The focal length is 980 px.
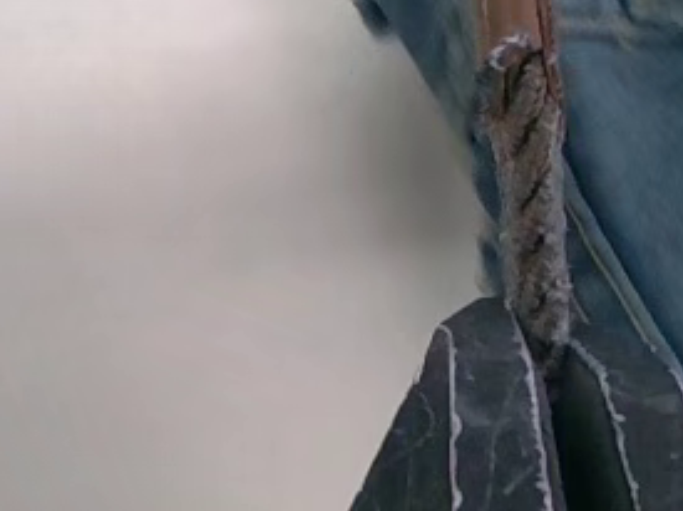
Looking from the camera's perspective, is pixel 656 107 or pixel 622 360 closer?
pixel 622 360

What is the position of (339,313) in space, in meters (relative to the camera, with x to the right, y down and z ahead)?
(0.000, 0.011, 0.187)

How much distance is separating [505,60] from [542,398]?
0.033 metres

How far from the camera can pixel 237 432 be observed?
0.181 m

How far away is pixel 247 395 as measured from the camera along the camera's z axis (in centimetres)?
18.3

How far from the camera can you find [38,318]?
0.187 meters

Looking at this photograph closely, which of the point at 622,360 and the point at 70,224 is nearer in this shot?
the point at 622,360

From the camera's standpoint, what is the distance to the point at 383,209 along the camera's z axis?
0.636 ft

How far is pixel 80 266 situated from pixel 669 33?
12.7cm

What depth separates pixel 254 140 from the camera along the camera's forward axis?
0.199 m

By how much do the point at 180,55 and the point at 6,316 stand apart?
61mm

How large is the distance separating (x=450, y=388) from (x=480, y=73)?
0.107 ft

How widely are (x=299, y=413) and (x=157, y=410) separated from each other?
0.025m

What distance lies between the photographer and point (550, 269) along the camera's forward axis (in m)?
0.087

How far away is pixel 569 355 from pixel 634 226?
0.107 metres

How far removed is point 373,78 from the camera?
0.665 feet

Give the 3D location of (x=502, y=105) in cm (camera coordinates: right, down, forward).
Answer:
(1.5, -1.4, 9.0)

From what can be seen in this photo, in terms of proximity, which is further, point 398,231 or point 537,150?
point 398,231

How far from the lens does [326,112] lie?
0.659ft

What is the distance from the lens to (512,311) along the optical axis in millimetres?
90

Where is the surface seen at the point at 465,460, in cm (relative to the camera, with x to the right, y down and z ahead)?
(0.9, 1.4, 6.8)
